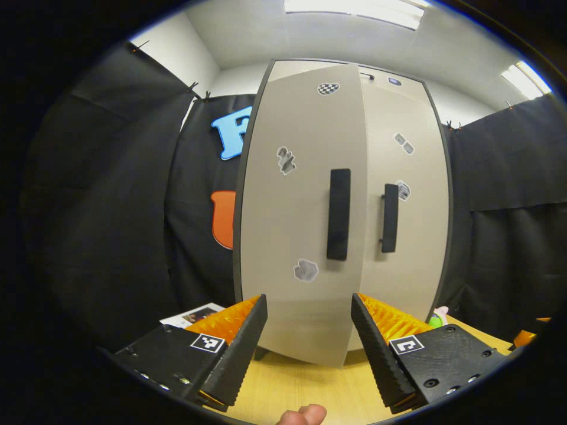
Question: Where along the depth axis is the shoe cabinet @ column 342, row 212, counting from the camera?
a) 284 millimeters b) 1119 millimeters c) 143 millimeters d) 564 millimeters
Answer: a

Question: Depth check: which is nearer the camera, point column 220, row 285 or point column 429, row 107?
a) point column 220, row 285 b) point column 429, row 107
Answer: b

Question: what is distance of point column 190, row 304 to the camera
a) 1140 millimeters b) 573 millimeters c) 407 millimeters d) 809 millimeters
Answer: d

Question: Which has the lower depth value, point column 205, row 280 or point column 236, row 85?
a) point column 205, row 280 b) point column 236, row 85
Answer: a

Question: Could you tell me how far apart the shoe cabinet @ column 342, row 212 and point column 429, row 107 really are?
a) 462 millimeters b) 779 millimeters
Answer: a

Question: At what distance from the camera does point column 451, row 287 appear?
a) 1421 millimeters b) 723 millimeters
Answer: b

Question: Does point column 289, row 245 sit beyond the 700 millimeters mark from the camera?
a) No b) Yes
Answer: a

